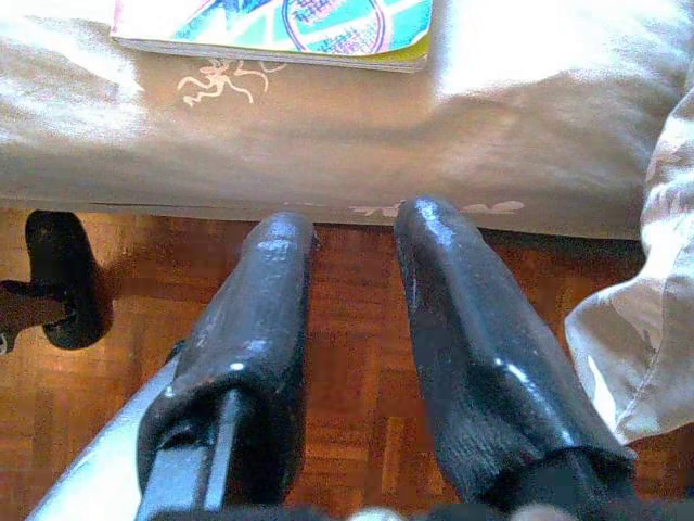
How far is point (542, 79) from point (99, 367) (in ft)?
2.314

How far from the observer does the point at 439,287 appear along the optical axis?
0.069 metres

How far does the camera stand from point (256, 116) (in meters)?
0.232

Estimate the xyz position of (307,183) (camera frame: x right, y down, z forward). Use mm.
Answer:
(-22, -44, 268)

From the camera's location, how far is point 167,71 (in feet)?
0.711

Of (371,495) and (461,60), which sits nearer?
(461,60)

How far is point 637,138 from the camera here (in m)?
0.236

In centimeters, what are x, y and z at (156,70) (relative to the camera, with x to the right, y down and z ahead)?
(-9.3, -9.3, 21.7)

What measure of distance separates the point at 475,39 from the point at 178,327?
1.952 feet

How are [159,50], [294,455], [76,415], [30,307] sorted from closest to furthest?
[294,455] < [159,50] < [30,307] < [76,415]

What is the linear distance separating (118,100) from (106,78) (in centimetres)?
1.1

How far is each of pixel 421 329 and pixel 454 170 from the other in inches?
7.97

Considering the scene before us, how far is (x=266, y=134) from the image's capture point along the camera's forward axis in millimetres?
240

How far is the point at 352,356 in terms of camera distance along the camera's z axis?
68.9 cm

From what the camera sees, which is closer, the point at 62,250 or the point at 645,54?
the point at 645,54

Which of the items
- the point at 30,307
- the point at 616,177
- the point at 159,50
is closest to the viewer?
the point at 159,50

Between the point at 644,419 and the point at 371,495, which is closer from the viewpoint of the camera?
the point at 644,419

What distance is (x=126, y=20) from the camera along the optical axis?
207 millimetres

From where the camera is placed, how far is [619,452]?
61mm

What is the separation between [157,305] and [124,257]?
3.40 inches

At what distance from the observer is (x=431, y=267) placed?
72 mm

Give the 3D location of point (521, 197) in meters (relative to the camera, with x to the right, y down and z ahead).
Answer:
(0.112, -0.037, 0.272)

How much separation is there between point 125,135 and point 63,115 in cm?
3.1
